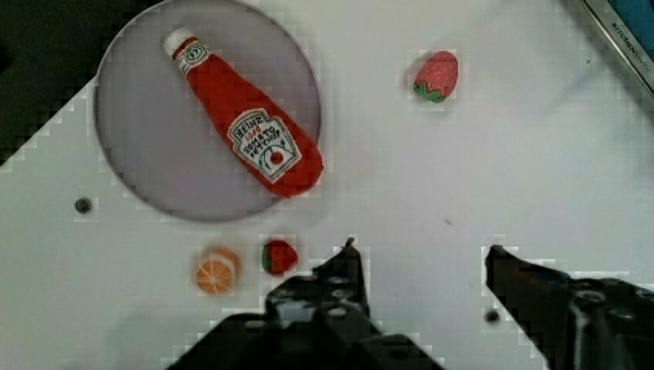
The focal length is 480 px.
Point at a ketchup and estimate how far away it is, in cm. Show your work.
Location: (273, 148)
Edge pixels: (166, 40), (311, 185)
Size in pixels = sqrt((311 - 166)^2 + (185 - 40)^2) = 205 px
Real size ≈ 21.6 cm
Distance from the camera = focal length * real size / size in pixels = 480 * 21.6 / 205 = 50.6 cm
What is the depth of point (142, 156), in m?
0.54
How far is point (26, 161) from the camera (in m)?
0.54
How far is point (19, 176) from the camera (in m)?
0.54
